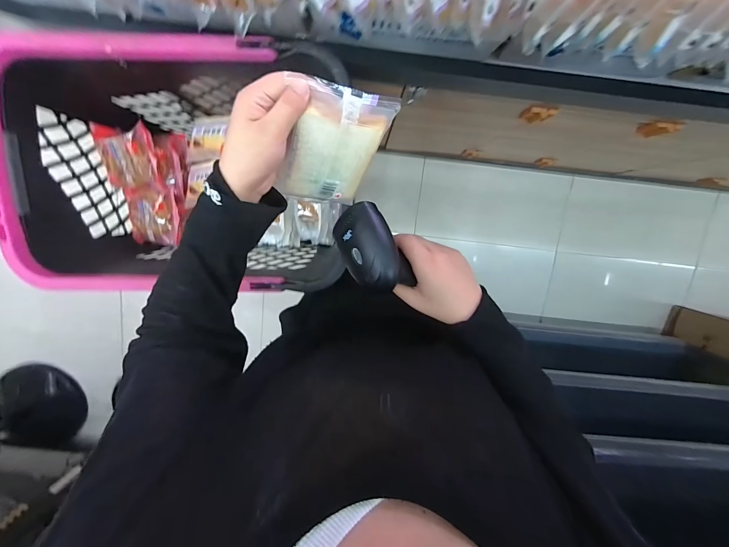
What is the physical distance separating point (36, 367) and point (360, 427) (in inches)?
86.40

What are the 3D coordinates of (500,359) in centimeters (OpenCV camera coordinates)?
(14.1, 8.9, 32.1)

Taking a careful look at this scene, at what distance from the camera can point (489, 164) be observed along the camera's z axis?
1.192m

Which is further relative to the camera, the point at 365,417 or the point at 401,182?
the point at 401,182

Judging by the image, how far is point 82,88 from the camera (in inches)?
22.00

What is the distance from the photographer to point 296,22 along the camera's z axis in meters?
0.460

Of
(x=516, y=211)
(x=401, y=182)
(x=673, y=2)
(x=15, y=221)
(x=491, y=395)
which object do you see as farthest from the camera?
(x=516, y=211)

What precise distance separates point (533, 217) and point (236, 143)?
1471 mm

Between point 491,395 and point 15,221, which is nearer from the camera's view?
point 491,395

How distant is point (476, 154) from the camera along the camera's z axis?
1.066 m

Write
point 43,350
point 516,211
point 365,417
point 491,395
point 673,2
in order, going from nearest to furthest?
point 365,417
point 491,395
point 673,2
point 516,211
point 43,350

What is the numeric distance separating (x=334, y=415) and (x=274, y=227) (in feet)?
1.734

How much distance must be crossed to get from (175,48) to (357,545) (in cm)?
61.2

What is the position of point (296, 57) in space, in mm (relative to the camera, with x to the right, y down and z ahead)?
(-99, -315, 452)

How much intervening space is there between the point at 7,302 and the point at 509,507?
2269 millimetres

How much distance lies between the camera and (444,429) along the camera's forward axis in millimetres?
230

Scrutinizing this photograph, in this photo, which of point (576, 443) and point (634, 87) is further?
point (634, 87)

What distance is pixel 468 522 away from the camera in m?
0.182

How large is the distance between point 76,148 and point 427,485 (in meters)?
0.817

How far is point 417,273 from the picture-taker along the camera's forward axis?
31.7 centimetres

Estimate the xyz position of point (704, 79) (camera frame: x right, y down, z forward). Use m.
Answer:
(0.534, -0.305, 0.486)

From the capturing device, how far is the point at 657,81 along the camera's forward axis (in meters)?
0.511

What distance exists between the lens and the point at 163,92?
1.967 ft
